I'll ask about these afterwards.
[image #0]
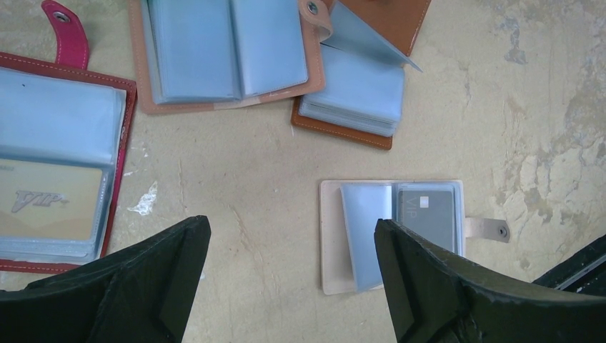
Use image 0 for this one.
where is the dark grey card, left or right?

Right

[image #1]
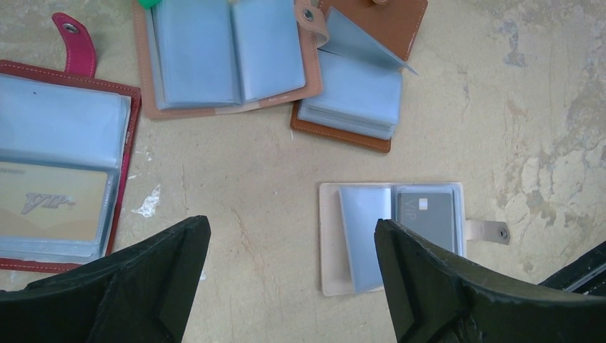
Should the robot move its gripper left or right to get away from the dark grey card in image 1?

Left

